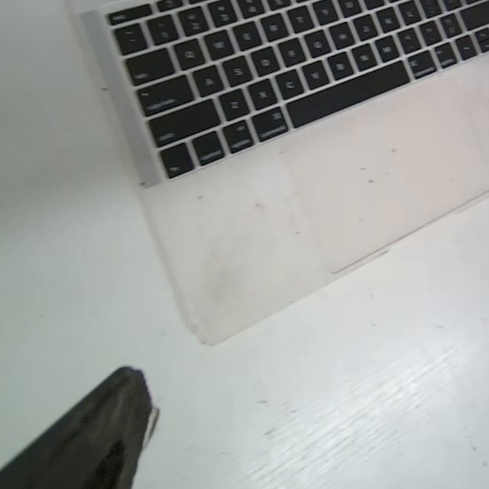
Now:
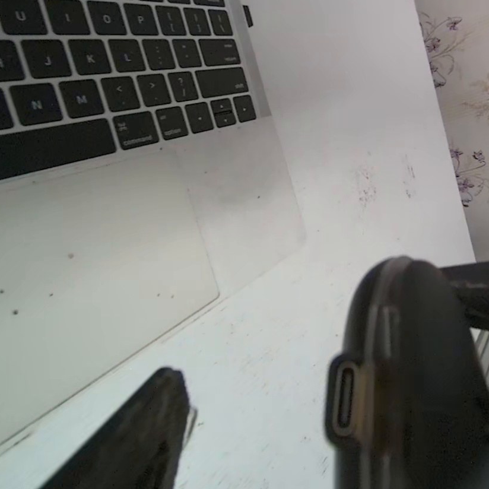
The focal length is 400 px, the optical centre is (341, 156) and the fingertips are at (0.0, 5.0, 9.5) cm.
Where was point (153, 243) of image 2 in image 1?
[443, 144]
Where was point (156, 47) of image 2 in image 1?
[428, 0]
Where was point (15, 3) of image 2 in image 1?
out of view
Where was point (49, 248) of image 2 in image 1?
[382, 145]
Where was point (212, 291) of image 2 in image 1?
out of view
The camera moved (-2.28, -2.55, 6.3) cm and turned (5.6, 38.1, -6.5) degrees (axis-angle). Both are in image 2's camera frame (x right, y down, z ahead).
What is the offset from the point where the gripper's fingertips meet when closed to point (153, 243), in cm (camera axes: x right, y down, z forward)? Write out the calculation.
In image 1: (443, 144)
Lens distortion: small, but non-square pixels can throw off triangulation
Depth by eye: about 21.1 cm
Right of the camera: about -9.9 cm
Down from the camera: about 4.3 cm
Offset = (right, down, depth) - fingertips = (-9.9, 4.3, 21.1) - (0.0, 5.0, 9.5) = (-9.9, -0.7, 11.6) cm
Between the fingers? no
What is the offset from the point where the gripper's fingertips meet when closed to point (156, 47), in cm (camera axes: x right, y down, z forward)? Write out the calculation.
In image 1: (428, 0)
Lens distortion: small, but non-square pixels can throw off triangulation
Depth by eye: about 22.9 cm
Right of the camera: about -10.6 cm
Down from the camera: about -5.8 cm
Offset = (right, down, depth) - fingertips = (-10.6, -5.8, 22.9) - (0.0, 5.0, 9.5) = (-10.6, -10.8, 13.4) cm
Between the fingers? no
